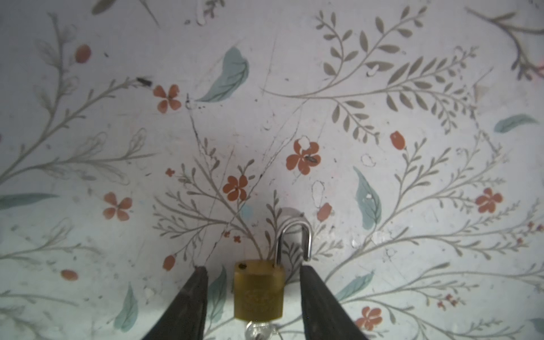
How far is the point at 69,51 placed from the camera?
0.268 feet

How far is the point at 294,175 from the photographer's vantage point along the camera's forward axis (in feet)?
0.311

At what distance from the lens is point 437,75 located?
0.301ft

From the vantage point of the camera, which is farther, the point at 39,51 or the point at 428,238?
the point at 428,238

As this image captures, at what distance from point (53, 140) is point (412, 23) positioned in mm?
172

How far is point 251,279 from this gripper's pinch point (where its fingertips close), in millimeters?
4

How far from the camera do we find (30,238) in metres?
0.092

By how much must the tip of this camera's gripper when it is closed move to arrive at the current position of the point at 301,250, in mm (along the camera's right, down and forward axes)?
(25, -10, 7)

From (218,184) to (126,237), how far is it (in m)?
0.052

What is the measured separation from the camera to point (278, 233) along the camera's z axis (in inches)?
3.88

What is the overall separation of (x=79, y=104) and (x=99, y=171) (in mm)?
29

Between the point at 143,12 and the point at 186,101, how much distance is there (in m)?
0.038

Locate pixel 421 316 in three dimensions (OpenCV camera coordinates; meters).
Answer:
(0.097, 0.080, 0.110)

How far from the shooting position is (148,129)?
0.088 m

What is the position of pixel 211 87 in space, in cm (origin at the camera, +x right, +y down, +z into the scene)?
(-2.0, -3.5, 8.7)

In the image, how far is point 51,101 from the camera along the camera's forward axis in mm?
84

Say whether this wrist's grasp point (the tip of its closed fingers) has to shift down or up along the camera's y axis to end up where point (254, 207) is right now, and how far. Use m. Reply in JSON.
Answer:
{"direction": "up", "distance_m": 0.032}

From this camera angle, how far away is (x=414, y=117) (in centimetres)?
9.4

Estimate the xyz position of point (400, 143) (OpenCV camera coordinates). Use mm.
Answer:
(73, -12, 95)

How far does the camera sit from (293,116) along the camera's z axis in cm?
9.1

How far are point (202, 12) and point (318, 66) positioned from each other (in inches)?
2.18

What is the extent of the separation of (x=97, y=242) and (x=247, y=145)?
87 mm

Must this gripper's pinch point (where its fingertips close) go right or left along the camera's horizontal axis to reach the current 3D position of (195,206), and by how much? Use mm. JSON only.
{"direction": "left", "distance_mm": 29}
